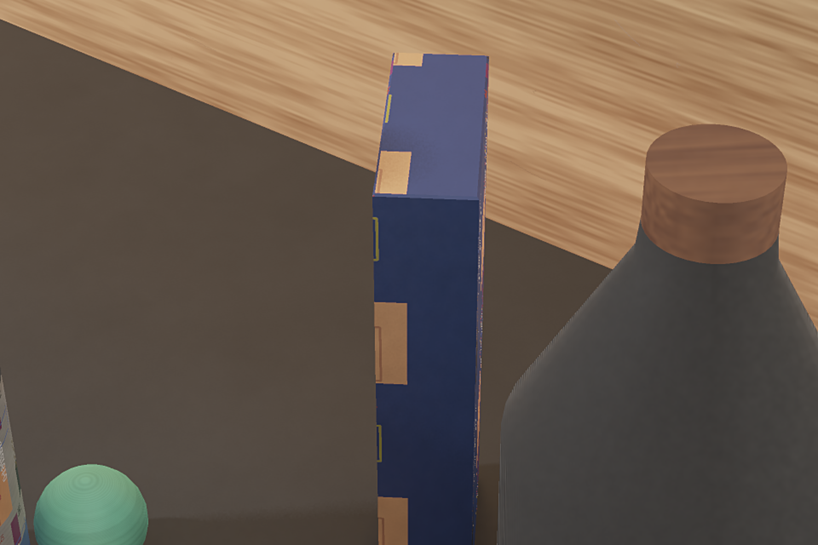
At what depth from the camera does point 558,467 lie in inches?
17.38

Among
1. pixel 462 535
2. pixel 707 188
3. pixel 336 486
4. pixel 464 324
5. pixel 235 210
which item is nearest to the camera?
pixel 707 188

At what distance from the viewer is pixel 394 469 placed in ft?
2.213

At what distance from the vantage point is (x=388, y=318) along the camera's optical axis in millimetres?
634

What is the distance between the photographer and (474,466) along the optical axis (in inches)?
27.01

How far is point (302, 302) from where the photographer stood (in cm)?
88.0

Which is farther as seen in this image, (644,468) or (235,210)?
(235,210)

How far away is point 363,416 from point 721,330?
41.0cm

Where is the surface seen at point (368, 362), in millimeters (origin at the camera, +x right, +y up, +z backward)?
(-18, -39, -847)

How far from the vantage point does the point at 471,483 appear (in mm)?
676

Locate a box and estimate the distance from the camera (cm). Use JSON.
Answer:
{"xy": [429, 297], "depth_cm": 62.7}

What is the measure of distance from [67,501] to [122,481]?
0.074 feet

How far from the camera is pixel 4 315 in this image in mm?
873

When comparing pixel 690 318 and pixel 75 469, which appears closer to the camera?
pixel 690 318

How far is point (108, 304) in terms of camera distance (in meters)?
0.879

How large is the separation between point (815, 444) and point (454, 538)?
0.901 ft

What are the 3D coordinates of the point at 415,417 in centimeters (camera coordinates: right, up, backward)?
(0.2, -4.9, -65.9)

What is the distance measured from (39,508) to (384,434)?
148 millimetres
